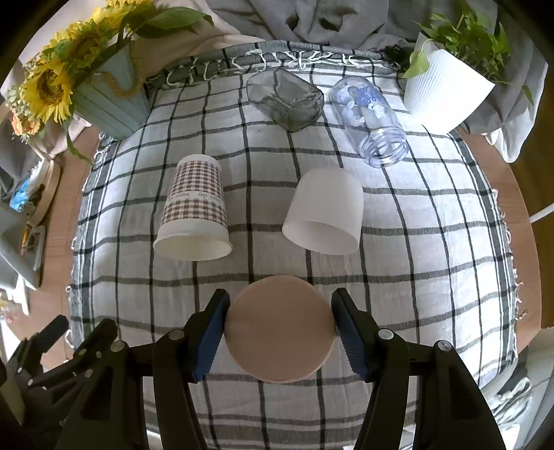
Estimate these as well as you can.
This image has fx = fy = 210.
the surface at x=231, y=242 depth: 22.4 cm.
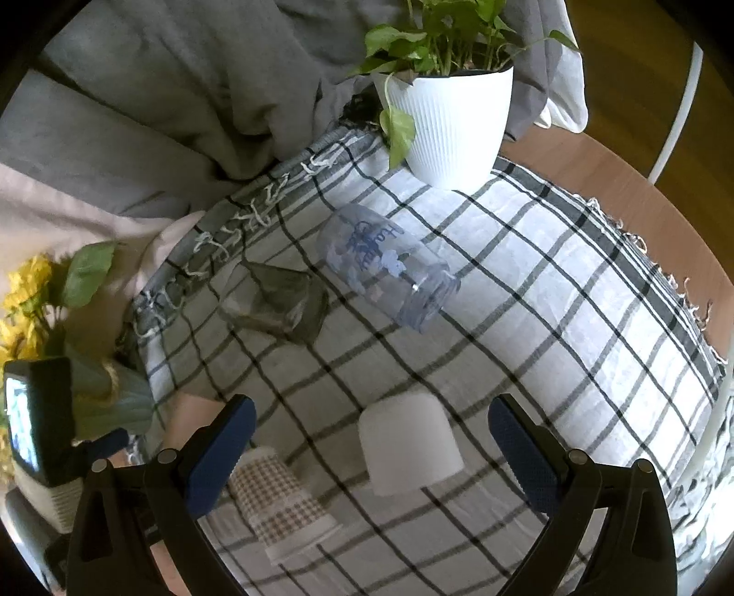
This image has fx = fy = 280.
the surface at x=500, y=181 depth: 29.1 cm.
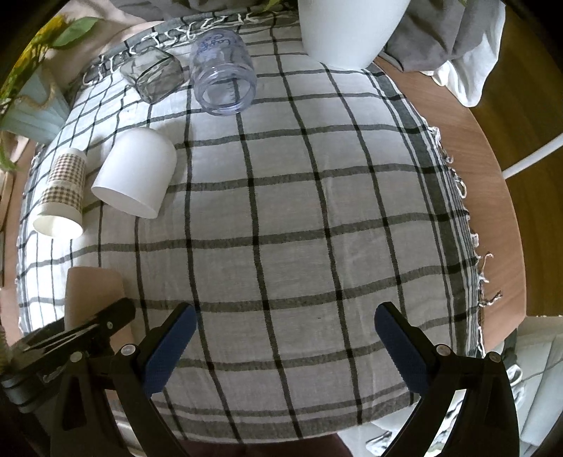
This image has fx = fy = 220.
the surface at x=124, y=302 depth: 13.0 cm.
